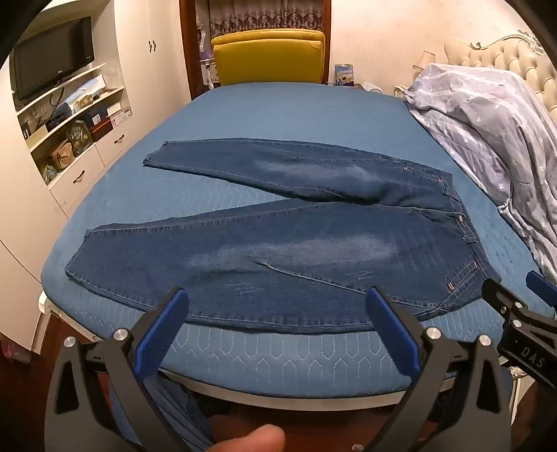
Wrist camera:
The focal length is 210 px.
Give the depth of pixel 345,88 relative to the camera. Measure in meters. It's 1.300 meters away.
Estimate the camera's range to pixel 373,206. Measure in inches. Depth: 16.6 inches.
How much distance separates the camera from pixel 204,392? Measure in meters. It's about 0.256 meters away.
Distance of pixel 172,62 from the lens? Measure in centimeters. 160.9 centimeters or so.
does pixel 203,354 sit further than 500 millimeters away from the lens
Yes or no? no
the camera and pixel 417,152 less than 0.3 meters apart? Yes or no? no
